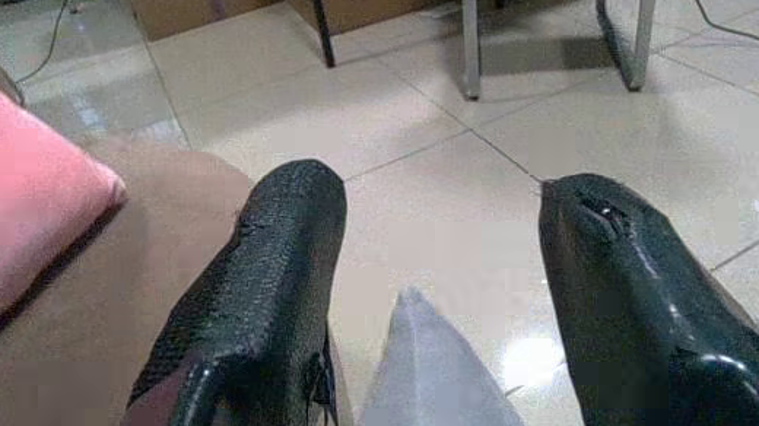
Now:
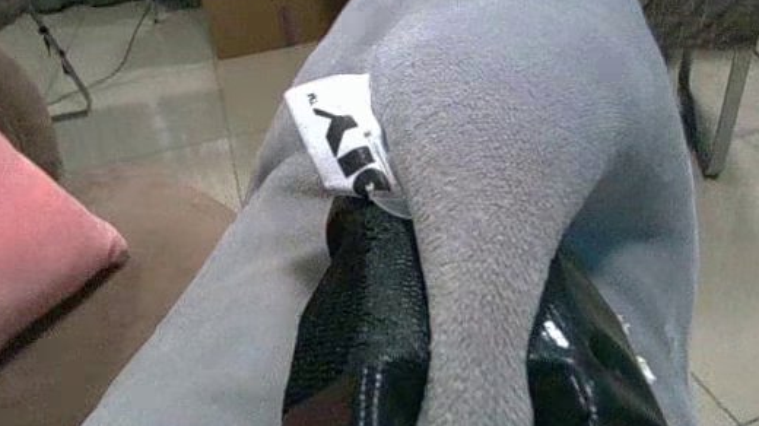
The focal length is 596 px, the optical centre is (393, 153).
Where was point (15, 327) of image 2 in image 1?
[43, 261]
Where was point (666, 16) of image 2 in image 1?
out of view
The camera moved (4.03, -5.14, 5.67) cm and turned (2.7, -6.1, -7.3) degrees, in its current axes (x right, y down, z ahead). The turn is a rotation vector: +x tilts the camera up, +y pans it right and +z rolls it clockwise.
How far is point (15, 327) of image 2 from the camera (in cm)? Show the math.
In image 1: (43, 261)
Lens distortion: small
Corrected for the turn = (43, 261) rotated by (-2.7, 6.1, 7.3) degrees = (109, 244)
Shift in x = 109 − 15 = 94 px
Pixels from centre = 109 − 393 = -284 px
Depth = (focal length × move right − pixels from centre × move ahead) / shift = (596 × 4.03 − (-284) × 5.67) / 94 = (2401.88 − (-1610.28)) / 94 = 4012.16 / 94 = 42.7 cm
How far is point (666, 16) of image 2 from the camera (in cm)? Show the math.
In image 1: out of view, so can't triangulate
Estimated depth ≈ 101.0 cm
